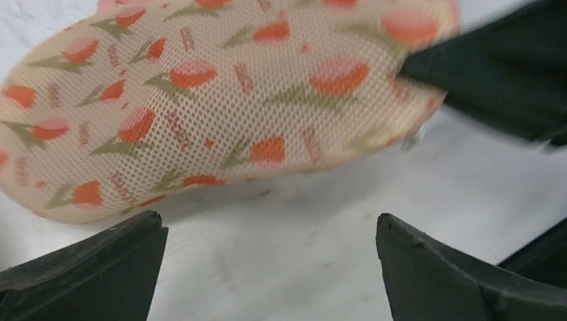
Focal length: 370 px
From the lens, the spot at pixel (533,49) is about 18 centimeters away.
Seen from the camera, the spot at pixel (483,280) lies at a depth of 8 centimeters.
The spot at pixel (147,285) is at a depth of 13 centimeters.
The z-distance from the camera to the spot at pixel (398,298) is 12 centimeters.
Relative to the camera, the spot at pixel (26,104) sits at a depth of 25 centimeters.
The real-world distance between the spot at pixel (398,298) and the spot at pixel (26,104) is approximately 26 centimeters.
